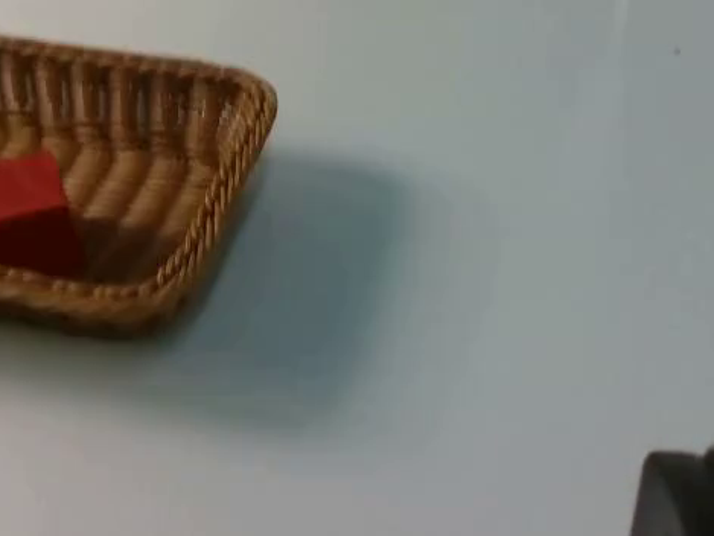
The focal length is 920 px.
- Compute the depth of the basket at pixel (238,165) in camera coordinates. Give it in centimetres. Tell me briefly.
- Somewhere near 51.9 centimeters.
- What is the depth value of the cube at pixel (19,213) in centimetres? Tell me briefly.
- 48.3 centimeters, roughly.
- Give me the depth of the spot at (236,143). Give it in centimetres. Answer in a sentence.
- The spot at (236,143) sits about 52.6 centimeters away.
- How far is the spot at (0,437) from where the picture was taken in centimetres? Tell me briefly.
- 45.7 centimeters.
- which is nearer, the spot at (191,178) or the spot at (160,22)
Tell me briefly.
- The spot at (191,178).
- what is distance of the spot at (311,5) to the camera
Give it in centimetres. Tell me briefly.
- Estimated at 72.3 centimeters.
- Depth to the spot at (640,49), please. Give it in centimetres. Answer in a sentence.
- The spot at (640,49) sits about 67.8 centimeters away.
